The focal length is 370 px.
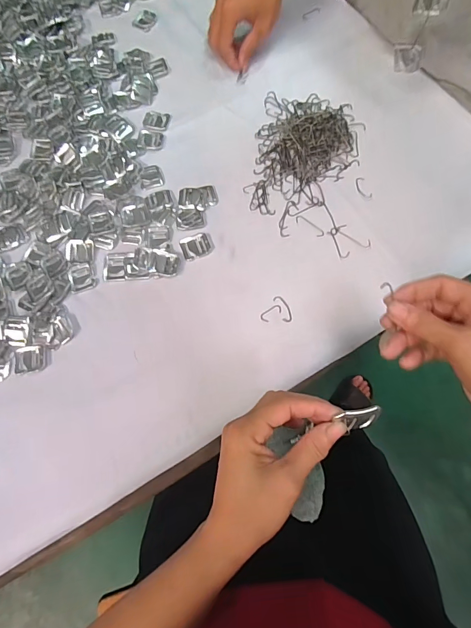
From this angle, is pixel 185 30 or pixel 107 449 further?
pixel 185 30

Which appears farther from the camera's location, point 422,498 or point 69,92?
point 422,498

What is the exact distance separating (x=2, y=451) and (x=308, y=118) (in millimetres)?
542

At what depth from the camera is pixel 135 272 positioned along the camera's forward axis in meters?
0.43

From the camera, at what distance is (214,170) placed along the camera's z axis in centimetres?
48.7

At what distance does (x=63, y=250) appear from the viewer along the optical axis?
1.471ft

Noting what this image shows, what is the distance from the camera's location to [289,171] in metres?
0.48

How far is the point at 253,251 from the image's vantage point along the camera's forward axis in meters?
0.45

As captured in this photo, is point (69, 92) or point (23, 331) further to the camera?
point (69, 92)

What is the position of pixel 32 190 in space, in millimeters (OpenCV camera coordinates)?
(-265, -161, 477)

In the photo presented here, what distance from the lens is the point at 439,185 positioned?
1.541 feet

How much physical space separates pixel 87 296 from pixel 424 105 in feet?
1.71

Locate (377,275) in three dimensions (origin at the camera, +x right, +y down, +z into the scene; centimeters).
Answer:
(16.6, -4.5, 42.9)

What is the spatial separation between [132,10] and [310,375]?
647 millimetres

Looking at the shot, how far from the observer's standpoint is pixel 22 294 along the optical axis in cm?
42.7

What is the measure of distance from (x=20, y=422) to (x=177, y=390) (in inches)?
6.57

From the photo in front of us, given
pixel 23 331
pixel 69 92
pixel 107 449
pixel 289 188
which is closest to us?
pixel 107 449

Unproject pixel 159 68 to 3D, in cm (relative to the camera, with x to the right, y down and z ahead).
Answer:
(-11.4, -36.9, 54.7)

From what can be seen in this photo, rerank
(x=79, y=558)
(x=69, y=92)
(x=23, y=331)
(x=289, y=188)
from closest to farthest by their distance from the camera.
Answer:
(x=23, y=331), (x=289, y=188), (x=69, y=92), (x=79, y=558)

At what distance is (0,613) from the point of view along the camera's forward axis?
3.317 feet

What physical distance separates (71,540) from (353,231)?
478 millimetres

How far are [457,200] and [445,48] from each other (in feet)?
0.71

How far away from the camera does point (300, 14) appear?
1.894 feet
